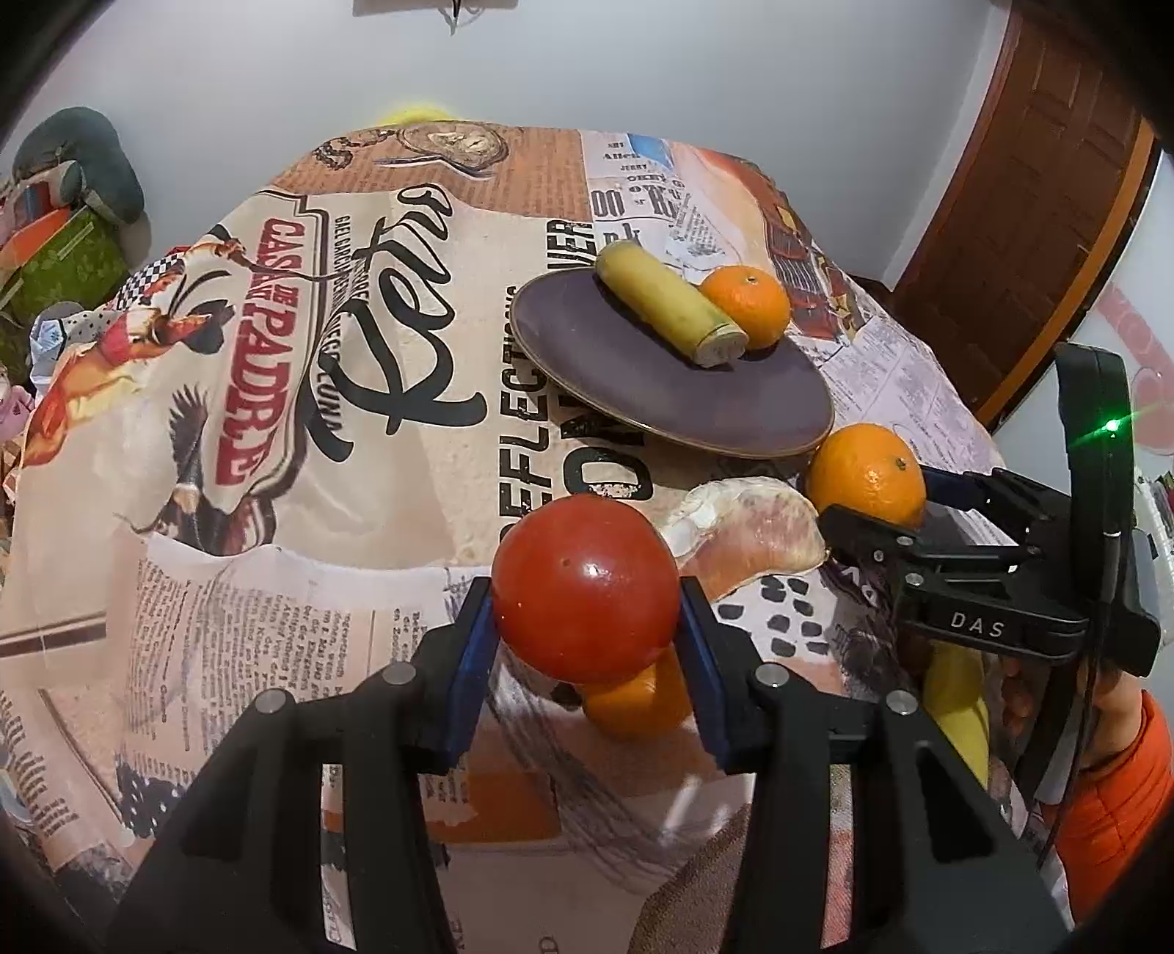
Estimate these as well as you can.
Query: position of the peeled pomelo segment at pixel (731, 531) wrt camera, x right, y down, z forward, units centimetres?
Result: (5.7, 2.3, 17.3)
